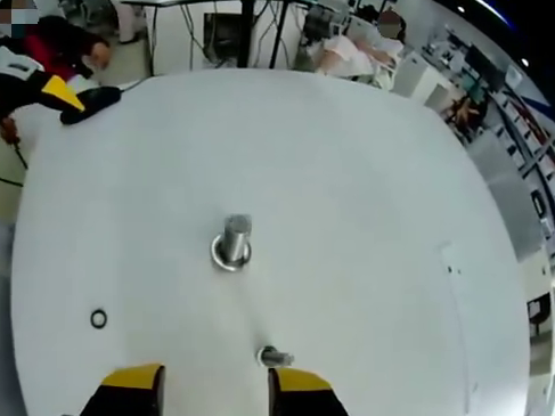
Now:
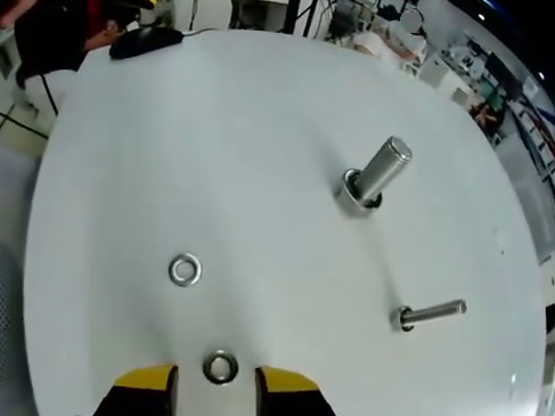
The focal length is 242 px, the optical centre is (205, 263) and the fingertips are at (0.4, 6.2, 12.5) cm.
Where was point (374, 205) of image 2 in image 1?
[244, 262]
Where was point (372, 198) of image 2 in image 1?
[236, 260]
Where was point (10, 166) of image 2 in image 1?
out of view
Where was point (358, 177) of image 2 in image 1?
[224, 243]
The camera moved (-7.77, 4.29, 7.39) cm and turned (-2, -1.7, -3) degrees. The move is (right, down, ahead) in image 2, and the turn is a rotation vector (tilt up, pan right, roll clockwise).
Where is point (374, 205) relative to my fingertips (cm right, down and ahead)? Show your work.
In image 1: (244, 262)
Lens distortion: too large to triangulate
Estimated depth ≈ 13.6 cm
Right of the camera ≈ 11.8 cm
Down from the camera ≈ -4.1 cm
From the fingertips = (right, down, depth) − fingertips = (11.8, -4.1, 13.6) − (0.4, 6.2, 12.5) = (11.4, -10.3, 1.1) cm
Is that point where the fingertips would close? no
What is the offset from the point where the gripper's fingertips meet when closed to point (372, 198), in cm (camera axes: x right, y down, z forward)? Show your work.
In image 1: (236, 260)
Lens distortion: too large to triangulate
Estimated depth ≈ 13.3 cm
Right of the camera ≈ 11.4 cm
Down from the camera ≈ -4.4 cm
From the fingertips = (right, down, depth) − fingertips = (11.4, -4.4, 13.3) − (0.4, 6.2, 12.5) = (11.0, -10.6, 0.8) cm
Is that point where the fingertips would close? no
